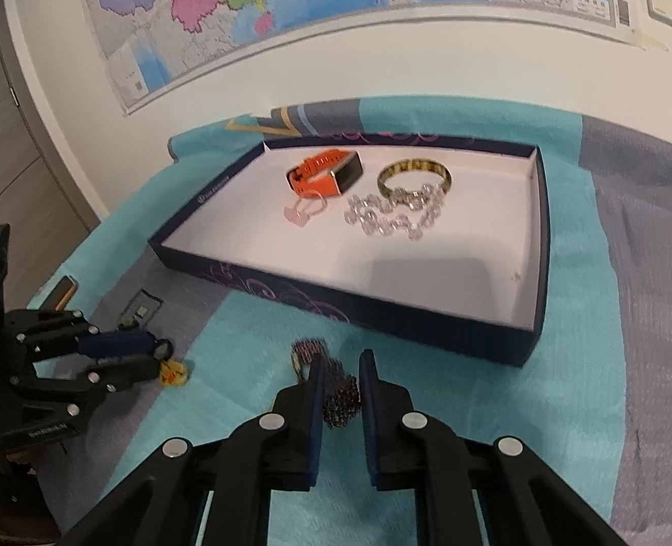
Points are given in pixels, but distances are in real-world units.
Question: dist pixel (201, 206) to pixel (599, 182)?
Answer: About 37.6 cm

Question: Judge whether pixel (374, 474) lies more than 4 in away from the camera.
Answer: No

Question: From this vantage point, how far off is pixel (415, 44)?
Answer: About 26.5 cm

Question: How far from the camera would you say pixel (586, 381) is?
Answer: About 10.8 cm

